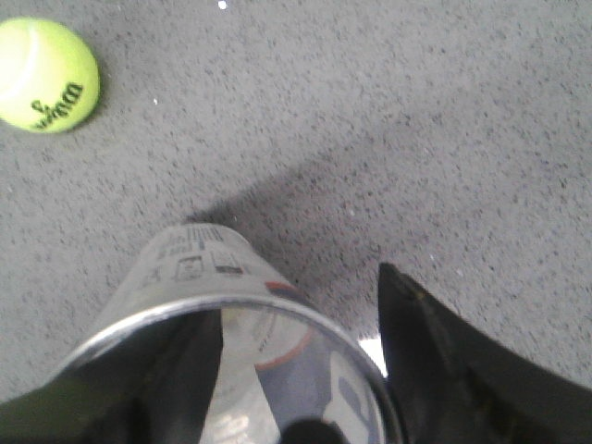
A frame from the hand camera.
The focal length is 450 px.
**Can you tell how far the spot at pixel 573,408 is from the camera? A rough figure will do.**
In this image, the depth of the spot at pixel 573,408 is roughly 0.06 m.

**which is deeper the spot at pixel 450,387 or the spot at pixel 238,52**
Seen from the camera, of the spot at pixel 450,387 and the spot at pixel 238,52 the further one is the spot at pixel 238,52.

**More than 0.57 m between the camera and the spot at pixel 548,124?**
no

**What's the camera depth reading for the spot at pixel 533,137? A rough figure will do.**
In camera coordinates, the spot at pixel 533,137 has a depth of 0.30 m.

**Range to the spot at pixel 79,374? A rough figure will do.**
The range from the camera to the spot at pixel 79,374 is 0.07 m.

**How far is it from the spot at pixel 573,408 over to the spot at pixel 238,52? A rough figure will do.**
Measured point to point, the spot at pixel 573,408 and the spot at pixel 238,52 are 0.30 m apart.

